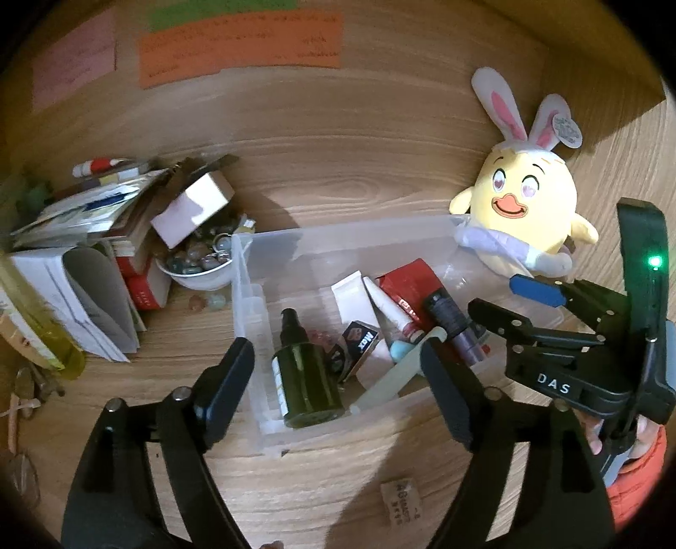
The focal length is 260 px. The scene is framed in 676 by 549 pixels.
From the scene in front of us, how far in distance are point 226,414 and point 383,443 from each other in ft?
0.452

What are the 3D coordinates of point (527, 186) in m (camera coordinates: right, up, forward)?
(0.215, 0.099, 0.224)

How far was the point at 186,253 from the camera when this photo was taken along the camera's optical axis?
0.208 metres

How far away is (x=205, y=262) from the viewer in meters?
0.206

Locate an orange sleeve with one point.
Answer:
[638, 465]

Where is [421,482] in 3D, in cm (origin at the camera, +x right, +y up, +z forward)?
(6.2, -15.4, 13.8)

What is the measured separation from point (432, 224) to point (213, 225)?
0.224m

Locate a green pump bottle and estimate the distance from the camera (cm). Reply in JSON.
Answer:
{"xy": [306, 380], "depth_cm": 15.6}

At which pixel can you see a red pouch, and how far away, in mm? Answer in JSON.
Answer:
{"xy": [406, 279], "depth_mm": 249}

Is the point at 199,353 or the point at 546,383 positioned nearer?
the point at 546,383

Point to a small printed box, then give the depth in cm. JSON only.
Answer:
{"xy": [357, 344], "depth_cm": 19.7}

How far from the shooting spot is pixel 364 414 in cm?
11.2

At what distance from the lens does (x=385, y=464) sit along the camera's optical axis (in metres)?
0.150

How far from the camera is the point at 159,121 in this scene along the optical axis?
0.185m

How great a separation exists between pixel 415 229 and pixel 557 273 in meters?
0.179

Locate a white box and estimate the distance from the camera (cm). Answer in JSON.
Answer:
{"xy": [192, 207], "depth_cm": 19.4}

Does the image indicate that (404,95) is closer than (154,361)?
No

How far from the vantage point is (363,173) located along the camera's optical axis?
29.7 cm

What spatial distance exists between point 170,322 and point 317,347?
0.160 m

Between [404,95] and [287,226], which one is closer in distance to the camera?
[404,95]

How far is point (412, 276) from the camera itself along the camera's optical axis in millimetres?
251

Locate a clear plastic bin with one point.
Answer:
(347, 232)

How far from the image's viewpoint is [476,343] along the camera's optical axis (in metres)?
0.199
